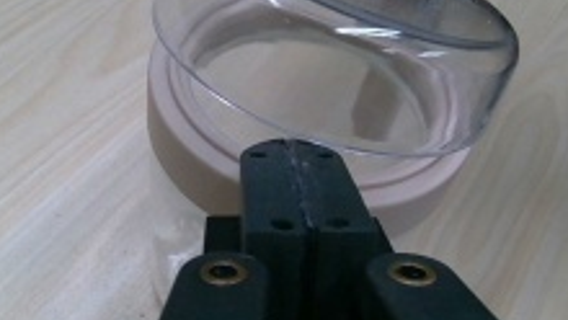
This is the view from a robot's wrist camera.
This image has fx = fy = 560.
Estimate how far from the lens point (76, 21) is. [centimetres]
Roughly 28.0 centimetres.

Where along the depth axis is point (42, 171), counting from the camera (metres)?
Roughly 0.217 metres.

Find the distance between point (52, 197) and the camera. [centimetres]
Roughly 21.0 centimetres.

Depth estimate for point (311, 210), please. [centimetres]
Roughly 8.7 centimetres.

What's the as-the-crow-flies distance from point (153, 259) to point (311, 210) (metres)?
Roughly 0.129 metres.

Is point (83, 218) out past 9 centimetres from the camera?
Yep.

